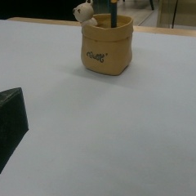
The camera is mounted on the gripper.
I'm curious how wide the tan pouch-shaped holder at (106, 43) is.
I'd put it at 76 millimeters.
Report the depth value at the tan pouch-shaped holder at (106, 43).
Around 254 millimeters.
